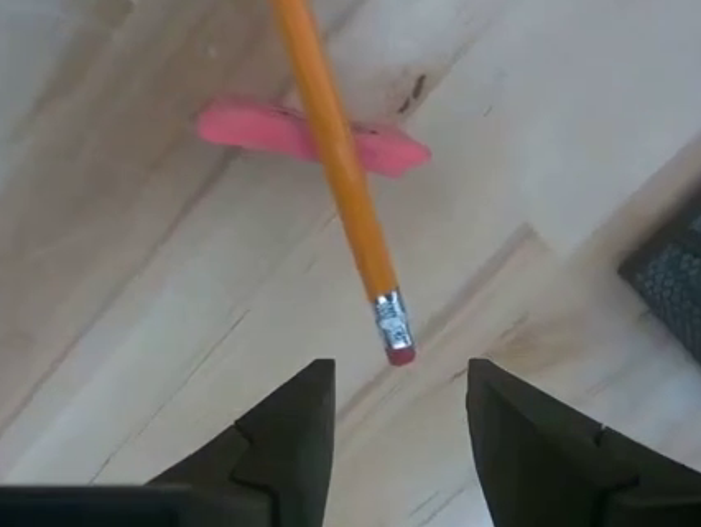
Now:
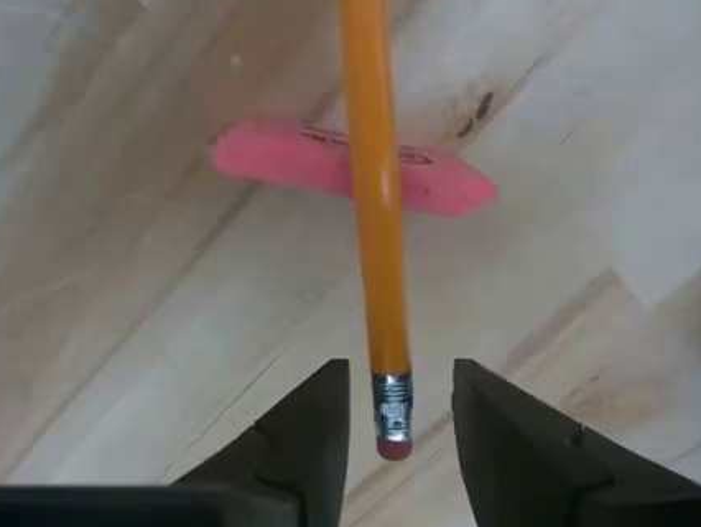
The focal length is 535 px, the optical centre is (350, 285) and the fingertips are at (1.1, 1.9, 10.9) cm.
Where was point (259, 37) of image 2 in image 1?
[231, 29]
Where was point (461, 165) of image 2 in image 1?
[402, 136]
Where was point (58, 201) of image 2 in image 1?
[58, 172]
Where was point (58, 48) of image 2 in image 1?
[60, 40]
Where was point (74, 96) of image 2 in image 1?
[74, 81]
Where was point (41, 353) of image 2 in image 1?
[43, 308]
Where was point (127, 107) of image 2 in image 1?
[119, 90]
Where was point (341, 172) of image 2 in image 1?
[306, 141]
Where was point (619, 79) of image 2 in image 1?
[527, 64]
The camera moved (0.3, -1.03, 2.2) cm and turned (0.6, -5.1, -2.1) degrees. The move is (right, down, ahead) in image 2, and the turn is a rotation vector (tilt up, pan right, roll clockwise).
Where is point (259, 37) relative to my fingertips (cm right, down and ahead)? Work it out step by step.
Same point in image 1: (231, 29)
Lens distortion: small
Corrected for the turn = (231, 29) rotated by (-0.6, 5.1, 2.1) degrees = (290, 36)
Parallax in x = 290 − 259 = 31 px
Pixels from centre = 290 − 350 = -60 px
Depth = (focal length × move right − pixels from centre × move ahead) / parallax = (535 × 0.3 − (-60) × 2.2) / 31 = (160.5 − (-132)) / 31 = 292.5 / 31 = 9.4 cm
Right of the camera = (x − centre x) × depth / focal length = (259 − 350) × 9.4 / 535 = -1.6 cm
Down from the camera = (y − centre y) × depth / focal length = (37 − 285) × 9.4 / 535 = -4.4 cm
From the fingertips = (right, down, depth) − fingertips = (-1.6, -4.4, 9.4) − (1.1, 1.9, 10.9) = (-2.7, -6.3, -1.5) cm
Is that point where the fingertips would close? no
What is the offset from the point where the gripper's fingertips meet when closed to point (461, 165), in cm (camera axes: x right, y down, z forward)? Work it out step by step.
Same point in image 1: (402, 136)
Lens distortion: small
Corrected for the turn = (402, 136) rotated by (-0.6, 5.1, 2.1) degrees = (456, 143)
Parallax in y = 143 − 165 = -22 px
Pixels from centre = 143 − 285 = -142 px
Depth = (focal length × move down − pixels from centre × move ahead) / parallax = (535 × (-1.03) − (-142) × 2.2) / (-22) = (-551.05 − (-312.4)) / (-22) = -238.65 / (-22) = 10.8 cm
Right of the camera = (x − centre x) × depth / focal length = (461 − 350) × 10.8 / 535 = 2.2 cm
Down from the camera = (y − centre y) × depth / focal length = (165 − 285) × 10.8 / 535 = -2.4 cm
From the fingertips = (right, down, depth) − fingertips = (2.2, -2.4, 10.8) − (1.1, 1.9, 10.9) = (1.1, -4.3, -0.1) cm
Is that point where the fingertips would close? no
